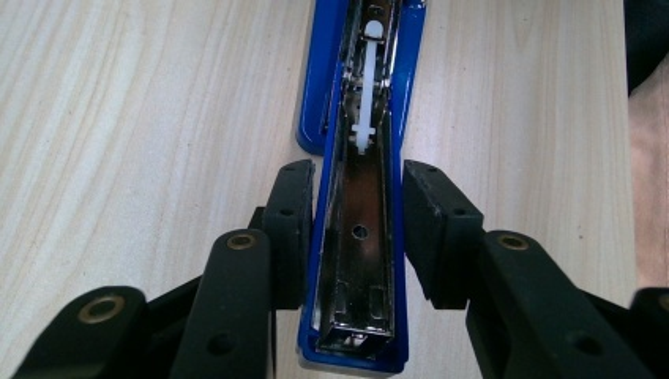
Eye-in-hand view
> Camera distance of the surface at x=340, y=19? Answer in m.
Maybe 0.166 metres.
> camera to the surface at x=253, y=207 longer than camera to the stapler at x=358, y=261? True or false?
True
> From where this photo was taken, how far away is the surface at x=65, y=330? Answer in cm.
It's 4.9 centimetres away.
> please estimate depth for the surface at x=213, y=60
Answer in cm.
Depth: 16.7 centimetres.
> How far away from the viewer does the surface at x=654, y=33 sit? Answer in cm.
Approximately 22.2 centimetres.
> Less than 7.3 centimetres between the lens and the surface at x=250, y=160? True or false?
False
